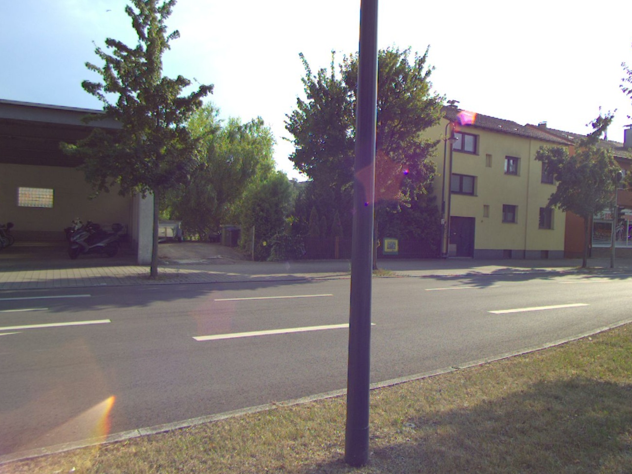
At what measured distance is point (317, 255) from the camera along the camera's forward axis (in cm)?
2168

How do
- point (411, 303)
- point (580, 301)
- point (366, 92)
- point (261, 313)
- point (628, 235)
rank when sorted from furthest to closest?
point (628, 235) > point (580, 301) > point (411, 303) > point (261, 313) > point (366, 92)

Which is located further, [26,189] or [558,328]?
[26,189]

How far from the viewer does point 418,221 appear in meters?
24.8

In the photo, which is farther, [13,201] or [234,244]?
[13,201]

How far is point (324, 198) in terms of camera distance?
27.2 metres

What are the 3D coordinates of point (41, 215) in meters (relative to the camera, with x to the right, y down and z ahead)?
(-18.61, -1.41, 32.65)

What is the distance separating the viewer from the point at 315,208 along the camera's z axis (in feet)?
88.3

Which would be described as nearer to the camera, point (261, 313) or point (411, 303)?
point (261, 313)

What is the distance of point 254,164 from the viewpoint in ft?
88.6

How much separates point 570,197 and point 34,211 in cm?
3286

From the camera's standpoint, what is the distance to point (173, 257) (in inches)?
717

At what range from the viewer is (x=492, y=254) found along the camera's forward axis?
26962 mm

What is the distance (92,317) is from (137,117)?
762 cm

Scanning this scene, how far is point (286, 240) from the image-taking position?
20.8 m

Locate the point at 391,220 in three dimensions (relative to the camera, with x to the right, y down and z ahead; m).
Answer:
(3.82, -0.78, 24.02)

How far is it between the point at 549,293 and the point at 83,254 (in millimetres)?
16298

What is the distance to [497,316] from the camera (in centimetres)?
864

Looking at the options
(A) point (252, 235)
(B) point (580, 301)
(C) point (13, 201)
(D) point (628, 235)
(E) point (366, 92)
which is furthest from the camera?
(D) point (628, 235)

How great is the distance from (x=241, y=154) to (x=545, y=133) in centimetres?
1911

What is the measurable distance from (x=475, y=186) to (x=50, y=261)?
2087 centimetres

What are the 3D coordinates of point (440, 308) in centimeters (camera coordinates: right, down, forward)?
(244, 134, 934)

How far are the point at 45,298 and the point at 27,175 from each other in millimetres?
26961
